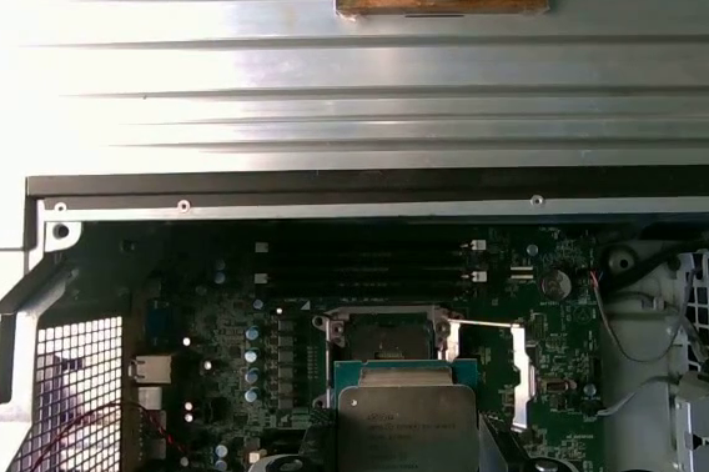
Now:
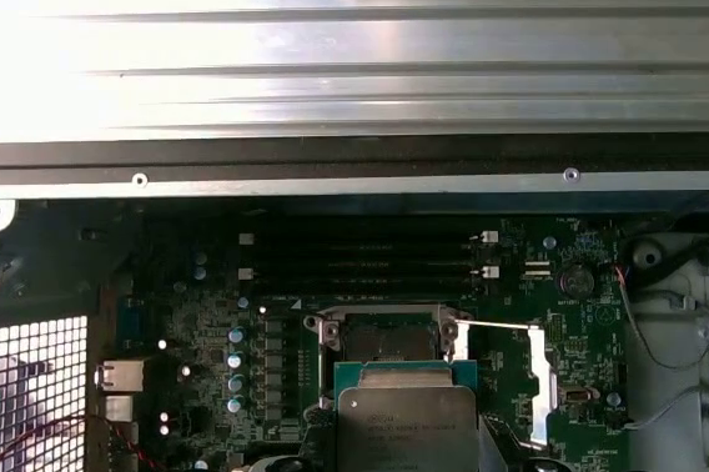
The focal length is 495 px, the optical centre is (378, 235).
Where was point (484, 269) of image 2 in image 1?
[474, 273]
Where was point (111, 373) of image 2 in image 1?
[143, 367]
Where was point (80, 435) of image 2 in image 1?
[117, 421]
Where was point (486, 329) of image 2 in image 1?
[475, 327]
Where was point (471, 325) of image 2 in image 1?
[461, 324]
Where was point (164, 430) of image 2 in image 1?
[188, 417]
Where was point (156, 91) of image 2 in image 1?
[177, 112]
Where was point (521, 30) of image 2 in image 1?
[507, 56]
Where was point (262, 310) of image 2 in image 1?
[277, 310]
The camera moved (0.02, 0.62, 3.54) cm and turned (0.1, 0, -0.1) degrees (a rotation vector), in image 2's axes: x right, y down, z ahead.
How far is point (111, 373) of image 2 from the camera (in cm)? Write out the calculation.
In image 1: (143, 367)
Lens distortion: small
Corrected for the turn = (143, 367) rotated by (-0.1, 0, 0.1) degrees = (143, 368)
Parallax in x = 143 - 111 = 32 px
Pixels from centre = 143 - 378 = -235 px
Depth = (focal length · move right - pixels from centre · move ahead) / parallax = (495 · 0.02 - (-235) · 3.54) / 32 = (9.9 - (-831.9)) / 32 = 841.8 / 32 = 26.3 cm
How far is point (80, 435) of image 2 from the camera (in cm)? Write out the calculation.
In image 1: (117, 421)
Lens distortion: small
Corrected for the turn = (117, 421) rotated by (-0.1, 0, 0.1) degrees = (117, 422)
Parallax in x = 117 - 80 = 37 px
Pixels from centre = 117 - 378 = -261 px
Depth = (focal length · move right - pixels from centre · move ahead) / parallax = (495 · 0.02 - (-261) · 3.54) / 37 = (9.9 - (-923.94)) / 37 = 933.84 / 37 = 25.2 cm
